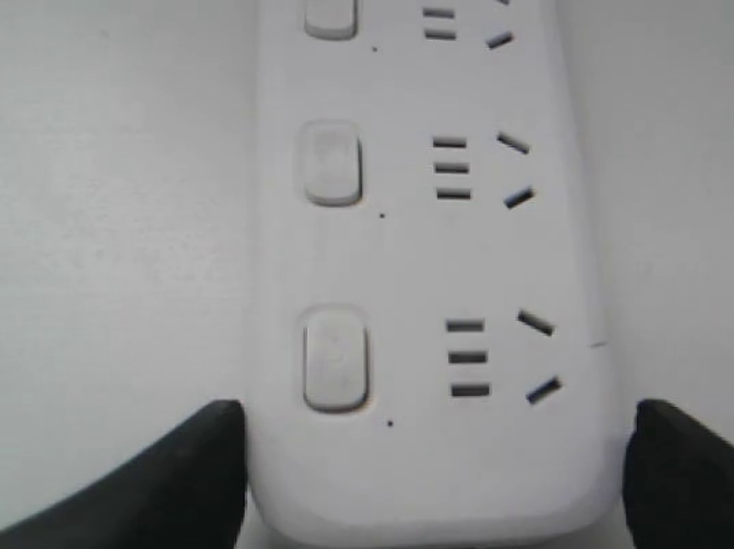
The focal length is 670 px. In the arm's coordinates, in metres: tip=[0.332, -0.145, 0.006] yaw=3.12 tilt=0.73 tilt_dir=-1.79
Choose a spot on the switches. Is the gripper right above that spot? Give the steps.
Switches: at (336, 359)
Going straight down, the gripper lands at: (444, 476)
Error right in the image ~ -0.019 m
Error up in the image ~ 0.021 m
Image right, in the arm's axes = (cos(yaw), sin(yaw)) = (cos(3.12), sin(3.12)) = (-1.000, 0.022)
Image up, in the arm's axes = (-sin(yaw), cos(yaw)) = (-0.022, -1.000)
Move = error right * image right + error up * image up = -0.019 * (-1.000, 0.022) + 0.021 * (-0.022, -1.000) = (0.019, -0.021) m
Goal = tip + move = (0.332, -0.145) + (0.019, -0.021) = (0.351, -0.166) m
Length of the move = sqrt(0.019**2 + (-0.021)**2) = 0.028 m
Lined up (within 0.02 m)? 0.028 >= 0.02, so no
